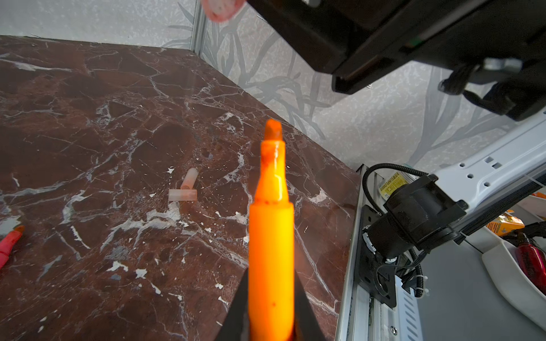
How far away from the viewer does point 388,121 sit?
0.568 m

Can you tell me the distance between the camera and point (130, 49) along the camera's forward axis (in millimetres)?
501

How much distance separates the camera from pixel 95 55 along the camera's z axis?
41.6 cm

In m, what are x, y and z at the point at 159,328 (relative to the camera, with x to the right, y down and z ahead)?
(-0.103, 0.137, 0.176)

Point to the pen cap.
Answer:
[219,9]

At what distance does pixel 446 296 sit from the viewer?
14.41 inches

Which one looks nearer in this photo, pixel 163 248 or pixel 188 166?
pixel 163 248

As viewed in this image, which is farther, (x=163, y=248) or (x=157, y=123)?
(x=157, y=123)

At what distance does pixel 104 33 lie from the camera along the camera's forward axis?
490 millimetres

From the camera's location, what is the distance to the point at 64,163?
9.41 inches

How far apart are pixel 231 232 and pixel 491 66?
0.272 metres

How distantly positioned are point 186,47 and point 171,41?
67 mm

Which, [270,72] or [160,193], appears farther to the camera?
[270,72]

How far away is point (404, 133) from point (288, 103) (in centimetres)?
37.1

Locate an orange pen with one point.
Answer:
(270,230)

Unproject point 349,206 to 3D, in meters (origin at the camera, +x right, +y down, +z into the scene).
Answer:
(0.179, 0.079, 0.443)

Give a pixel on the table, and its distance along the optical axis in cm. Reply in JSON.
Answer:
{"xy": [88, 118], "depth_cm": 29.9}

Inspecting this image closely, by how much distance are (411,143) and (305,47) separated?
0.623 meters

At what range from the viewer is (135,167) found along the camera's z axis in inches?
10.88

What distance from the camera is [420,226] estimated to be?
277 millimetres
